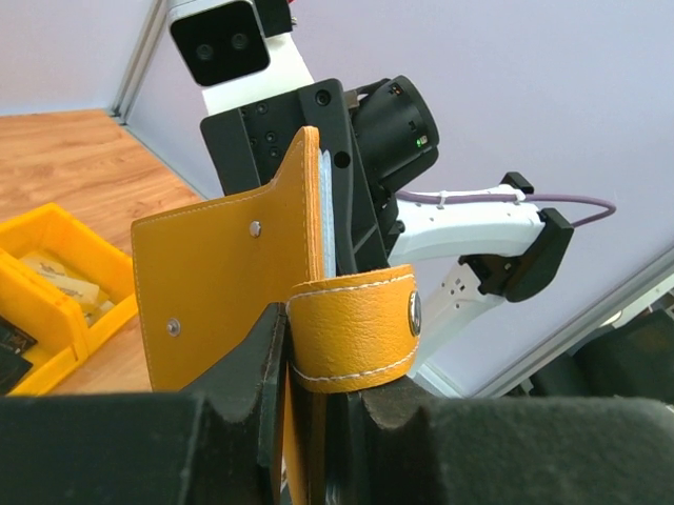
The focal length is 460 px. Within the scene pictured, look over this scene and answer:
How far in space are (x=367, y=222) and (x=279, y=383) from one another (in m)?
0.152

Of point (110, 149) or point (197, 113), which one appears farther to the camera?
point (197, 113)

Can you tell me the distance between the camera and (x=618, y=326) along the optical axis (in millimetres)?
2753

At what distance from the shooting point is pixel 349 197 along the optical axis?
7.94 inches

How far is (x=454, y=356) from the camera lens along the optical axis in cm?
96.1

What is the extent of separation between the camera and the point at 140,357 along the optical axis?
0.592 meters

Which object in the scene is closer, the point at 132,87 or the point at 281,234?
the point at 281,234

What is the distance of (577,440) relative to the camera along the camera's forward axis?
1.30 inches

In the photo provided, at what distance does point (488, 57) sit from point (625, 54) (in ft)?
0.640

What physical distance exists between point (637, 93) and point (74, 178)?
3.003ft

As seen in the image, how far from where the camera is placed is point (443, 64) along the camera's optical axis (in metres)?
0.787

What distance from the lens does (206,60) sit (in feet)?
0.734

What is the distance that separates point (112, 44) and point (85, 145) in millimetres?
218

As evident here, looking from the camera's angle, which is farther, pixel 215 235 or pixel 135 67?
pixel 135 67

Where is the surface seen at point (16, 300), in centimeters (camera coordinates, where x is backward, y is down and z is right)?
(-49.4, 5.4, -36.3)

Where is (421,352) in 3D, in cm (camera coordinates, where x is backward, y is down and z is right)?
(-60.9, 13.4, 11.2)

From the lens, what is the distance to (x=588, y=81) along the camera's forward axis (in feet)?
2.375
